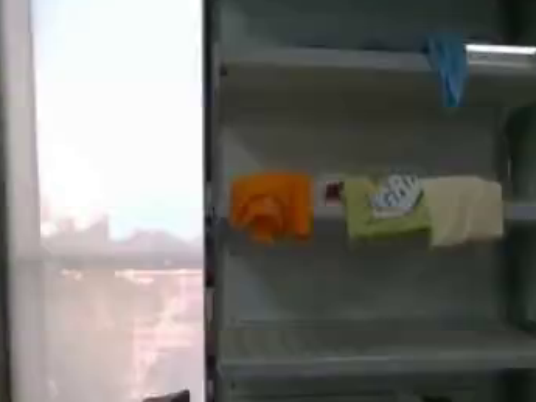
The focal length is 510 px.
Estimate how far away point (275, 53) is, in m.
1.15
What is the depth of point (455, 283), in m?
1.59
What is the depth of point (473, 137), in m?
1.58
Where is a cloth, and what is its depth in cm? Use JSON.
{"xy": [269, 194], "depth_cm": 112.9}
